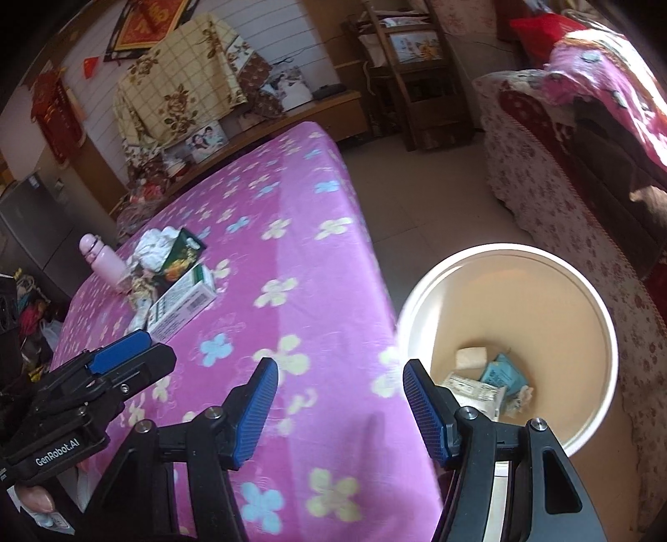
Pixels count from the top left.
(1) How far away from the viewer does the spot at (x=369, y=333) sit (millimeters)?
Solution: Somewhere near 180 mm.
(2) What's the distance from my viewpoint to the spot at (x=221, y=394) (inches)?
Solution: I'd say 7.5 in.
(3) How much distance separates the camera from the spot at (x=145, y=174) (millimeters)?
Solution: 1193 mm.
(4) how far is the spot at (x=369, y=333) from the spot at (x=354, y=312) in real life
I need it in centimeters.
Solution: Roughly 2.3 cm.
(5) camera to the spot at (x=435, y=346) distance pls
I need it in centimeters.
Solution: 37.8 cm or so.
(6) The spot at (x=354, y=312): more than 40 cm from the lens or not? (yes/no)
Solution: No.
